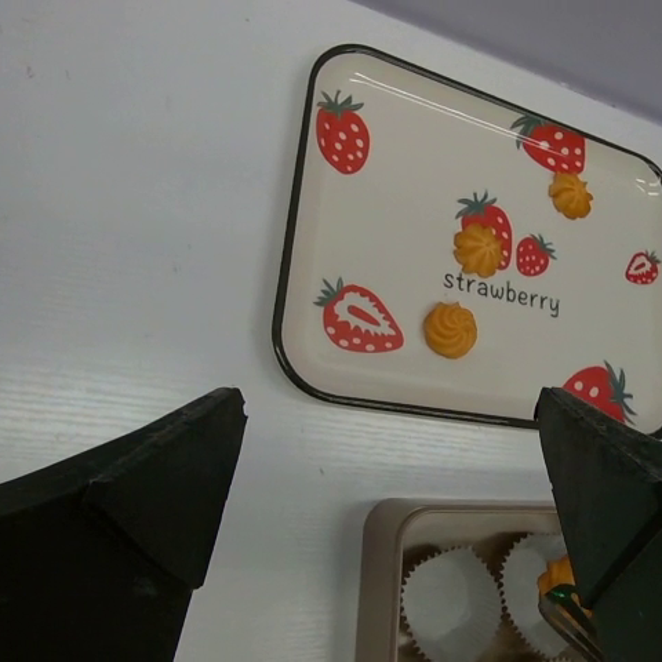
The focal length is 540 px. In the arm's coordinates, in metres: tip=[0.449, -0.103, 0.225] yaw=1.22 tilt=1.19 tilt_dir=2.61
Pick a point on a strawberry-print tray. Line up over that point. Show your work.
Strawberry-print tray: pixel (442, 196)
Where the gripper would land: (265, 444)
Error right in the picture ≈ 0.119 m
Error up in the picture ≈ 0.190 m
Picture right, in the arm's axes = (cos(yaw), sin(yaw)) = (cos(1.22), sin(1.22)) = (0.344, 0.939)
Picture up, in the arm's axes = (-sin(yaw), cos(yaw)) = (-0.939, 0.344)
Move = error right × picture right + error up × picture up = 0.119 × (0.344, 0.939) + 0.190 × (-0.939, 0.344) = (-0.137, 0.177) m
Goal = tip + move = (0.449, -0.103) + (-0.137, 0.177) = (0.312, 0.074) m
Distance to move = √((-0.137)² + 0.177²) = 0.224 m
Already lined up (within 0.02 m)? 0.224 ≥ 0.02, so no
